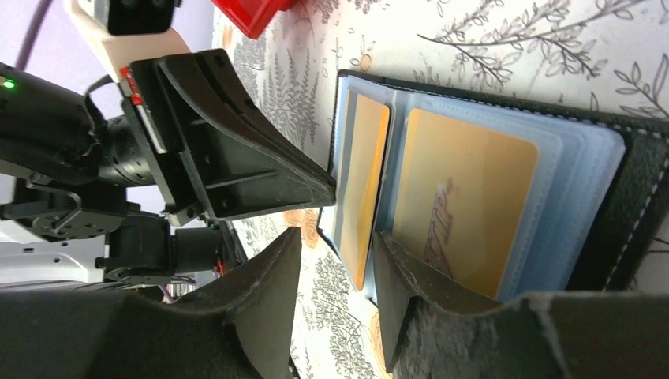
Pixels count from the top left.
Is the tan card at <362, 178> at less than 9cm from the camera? No.
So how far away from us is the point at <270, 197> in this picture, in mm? 206
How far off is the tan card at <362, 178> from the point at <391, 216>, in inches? 1.0
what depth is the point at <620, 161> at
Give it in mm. 77
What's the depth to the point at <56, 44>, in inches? 21.8
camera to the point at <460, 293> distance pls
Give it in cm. 7.7
